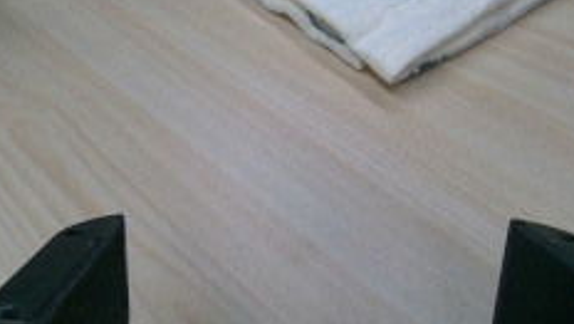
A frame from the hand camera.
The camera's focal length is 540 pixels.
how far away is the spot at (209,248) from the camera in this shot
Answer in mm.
It's 151 mm away.
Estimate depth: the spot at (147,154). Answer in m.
The camera is 0.174 m from the spot at (147,154).
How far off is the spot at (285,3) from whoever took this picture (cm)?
The camera is 20.2 cm from the spot at (285,3).
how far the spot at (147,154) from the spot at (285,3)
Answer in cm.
Roughly 7.6 cm.
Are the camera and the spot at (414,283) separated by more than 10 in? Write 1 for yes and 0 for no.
0
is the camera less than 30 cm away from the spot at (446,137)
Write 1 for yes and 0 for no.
1
